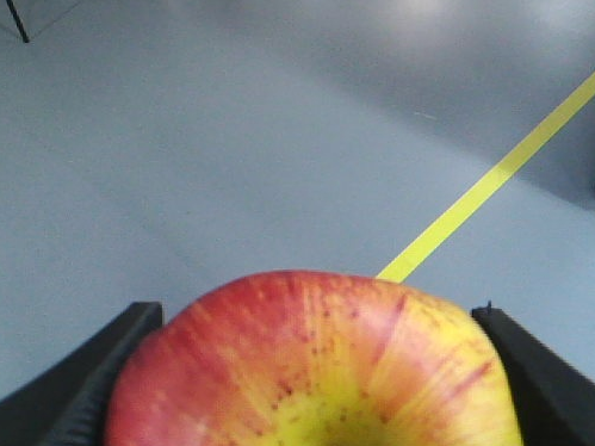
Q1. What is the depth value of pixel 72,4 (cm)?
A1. Approx. 256.3 centimetres

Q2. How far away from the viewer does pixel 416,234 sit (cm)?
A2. Approx. 146.1 centimetres

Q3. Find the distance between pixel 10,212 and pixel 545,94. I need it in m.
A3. Approx. 1.609 metres

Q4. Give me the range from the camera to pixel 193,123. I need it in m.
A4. Approx. 1.890 metres

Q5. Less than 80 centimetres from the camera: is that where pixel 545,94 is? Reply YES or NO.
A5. NO

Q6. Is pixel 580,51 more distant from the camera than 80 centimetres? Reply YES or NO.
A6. YES

